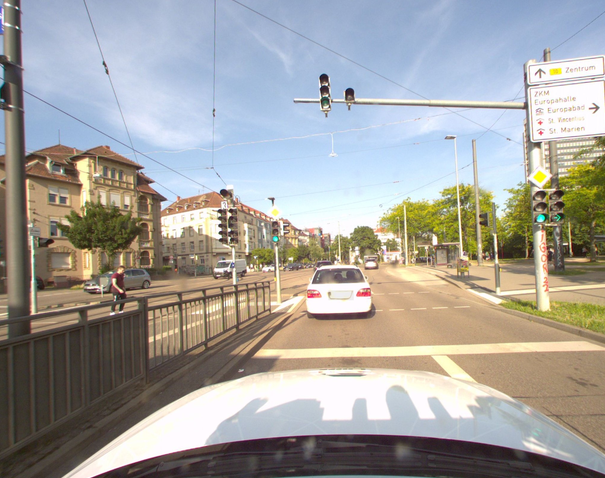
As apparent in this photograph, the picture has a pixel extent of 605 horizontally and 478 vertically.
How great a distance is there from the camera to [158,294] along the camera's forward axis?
3693 mm

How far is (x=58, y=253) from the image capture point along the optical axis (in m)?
38.0

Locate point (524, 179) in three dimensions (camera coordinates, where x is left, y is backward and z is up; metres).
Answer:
(-5.64, -6.78, 1.50)

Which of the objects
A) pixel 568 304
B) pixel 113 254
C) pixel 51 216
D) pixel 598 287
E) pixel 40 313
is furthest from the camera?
pixel 51 216

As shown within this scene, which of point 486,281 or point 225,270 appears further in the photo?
point 225,270

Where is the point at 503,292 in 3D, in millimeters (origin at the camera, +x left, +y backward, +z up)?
(-7980, -10432, -2056)

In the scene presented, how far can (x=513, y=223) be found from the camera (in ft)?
120

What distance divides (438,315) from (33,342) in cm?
772

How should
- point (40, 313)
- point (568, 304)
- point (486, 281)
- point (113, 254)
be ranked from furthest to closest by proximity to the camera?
1. point (113, 254)
2. point (486, 281)
3. point (568, 304)
4. point (40, 313)

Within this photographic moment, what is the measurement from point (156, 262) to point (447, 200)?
4457cm

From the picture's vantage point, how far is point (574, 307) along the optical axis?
644cm

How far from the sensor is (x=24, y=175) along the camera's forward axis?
2478 mm

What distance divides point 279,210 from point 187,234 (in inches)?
2488

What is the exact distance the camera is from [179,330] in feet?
13.2

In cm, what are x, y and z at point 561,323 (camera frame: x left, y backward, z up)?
(-539, -529, -172)

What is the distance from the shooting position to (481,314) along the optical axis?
23.3 feet

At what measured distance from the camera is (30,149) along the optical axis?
8.25 feet

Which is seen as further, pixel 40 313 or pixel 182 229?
pixel 182 229

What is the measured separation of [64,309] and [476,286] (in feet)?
46.7

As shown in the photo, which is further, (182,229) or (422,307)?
(182,229)

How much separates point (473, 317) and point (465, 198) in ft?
111

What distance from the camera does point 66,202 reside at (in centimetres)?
3923

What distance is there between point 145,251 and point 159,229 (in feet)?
16.4
